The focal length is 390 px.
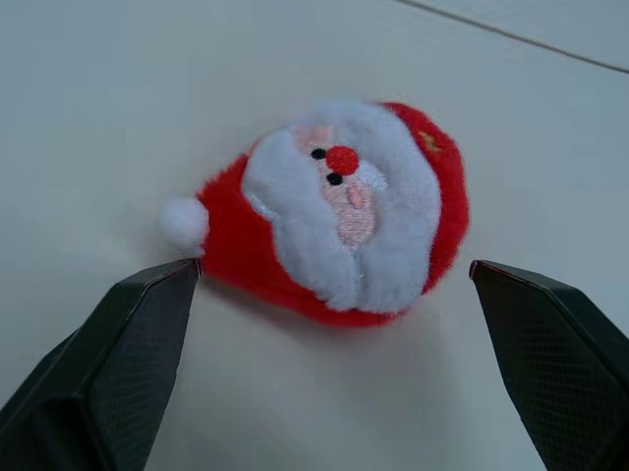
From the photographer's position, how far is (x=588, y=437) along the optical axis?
2.36 inches

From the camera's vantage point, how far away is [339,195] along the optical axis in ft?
0.351

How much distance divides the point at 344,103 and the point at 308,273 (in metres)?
0.058

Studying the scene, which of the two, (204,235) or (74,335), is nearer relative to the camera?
(74,335)

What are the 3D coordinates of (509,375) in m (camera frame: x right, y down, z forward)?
(0.043, 0.030, 0.083)

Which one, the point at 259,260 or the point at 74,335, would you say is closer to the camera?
the point at 74,335

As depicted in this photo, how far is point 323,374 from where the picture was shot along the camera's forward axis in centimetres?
11.1

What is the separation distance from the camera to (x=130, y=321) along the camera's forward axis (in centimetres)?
6.3

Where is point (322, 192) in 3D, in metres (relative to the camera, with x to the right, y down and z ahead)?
(0.004, -0.012, 0.106)

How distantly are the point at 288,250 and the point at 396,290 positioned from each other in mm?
31

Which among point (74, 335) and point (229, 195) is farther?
point (229, 195)

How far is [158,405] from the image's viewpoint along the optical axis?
2.99 inches

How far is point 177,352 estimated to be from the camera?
0.088 metres

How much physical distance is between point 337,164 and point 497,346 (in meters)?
0.062

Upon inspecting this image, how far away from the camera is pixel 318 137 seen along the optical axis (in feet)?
0.381

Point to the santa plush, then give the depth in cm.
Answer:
(338, 212), 10.5 cm

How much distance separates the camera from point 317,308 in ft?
0.345

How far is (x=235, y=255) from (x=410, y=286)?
0.157 feet
